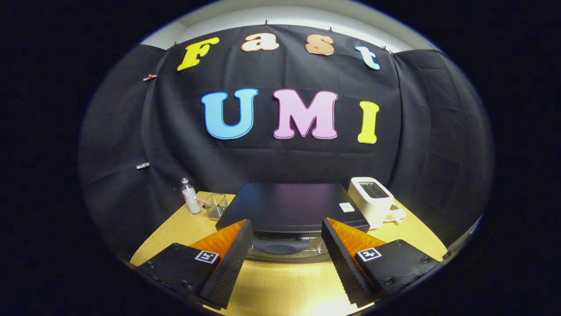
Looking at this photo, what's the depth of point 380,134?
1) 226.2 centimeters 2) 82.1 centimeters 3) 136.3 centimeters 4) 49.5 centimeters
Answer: 2
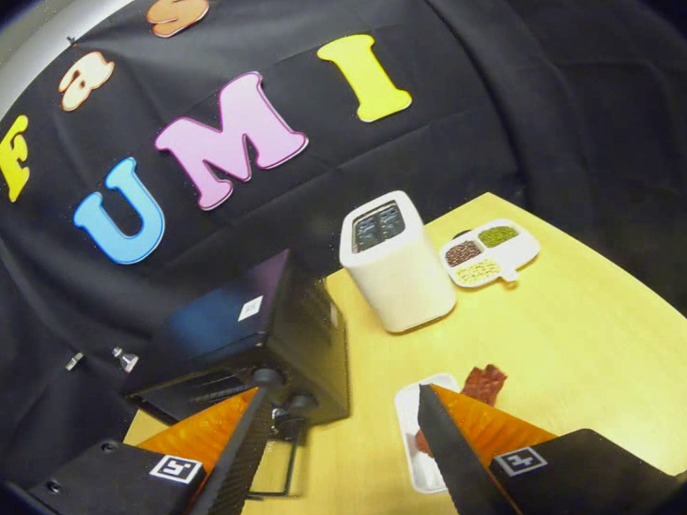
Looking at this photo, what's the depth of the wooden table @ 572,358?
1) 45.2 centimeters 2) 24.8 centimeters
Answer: 2
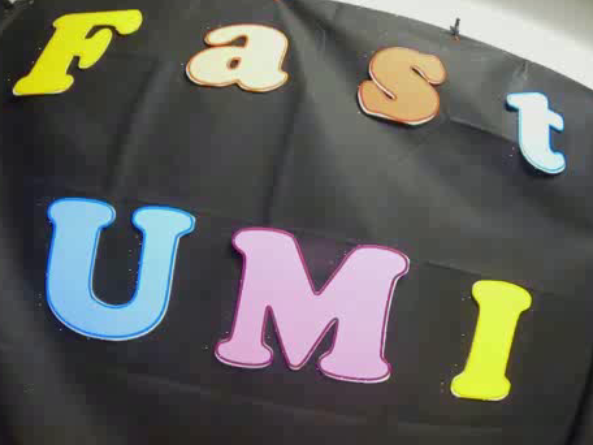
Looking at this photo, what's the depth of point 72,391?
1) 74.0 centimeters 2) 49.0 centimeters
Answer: 1
